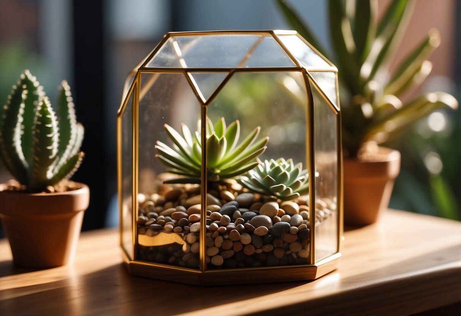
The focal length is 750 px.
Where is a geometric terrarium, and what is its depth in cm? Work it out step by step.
Position in the image: (231, 160)
Opposite edges: (225, 281), (235, 32)
Size in the image = sqrt((235 - 225)^2 + (281 - 32)^2) = 249 px
True size: about 21.6 cm
Depth = focal length * true size / size in the image = 750 * 21.6 / 249 = 65.1 cm
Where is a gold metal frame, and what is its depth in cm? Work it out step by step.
Position in the image: (203, 102)
Opposite edges: (214, 32), (240, 283)
Size in the image = sqrt((240 - 214)^2 + (283 - 32)^2) = 252 px
True size: about 21.1 cm
Depth = focal length * true size / size in the image = 750 * 21.1 / 252 = 62.8 cm
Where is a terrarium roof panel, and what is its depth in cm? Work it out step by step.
Position in the image: (220, 52)
Opposite edges: (148, 60), (285, 52)
Size in the image = sqrt((285 - 148)^2 + (60 - 52)^2) = 137 px
True size: about 11.9 cm
Depth = focal length * true size / size in the image = 750 * 11.9 / 137 = 65.1 cm
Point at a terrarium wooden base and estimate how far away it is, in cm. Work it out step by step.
Position in the image: (233, 273)
Opposite edges: (132, 273), (335, 269)
Size in the image = sqrt((335 - 132)^2 + (273 - 269)^2) = 203 px
True size: about 16.9 cm
Depth = focal length * true size / size in the image = 750 * 16.9 / 203 = 62.4 cm
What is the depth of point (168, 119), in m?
0.668
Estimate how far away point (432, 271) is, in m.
0.646
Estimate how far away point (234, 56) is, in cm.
64.1
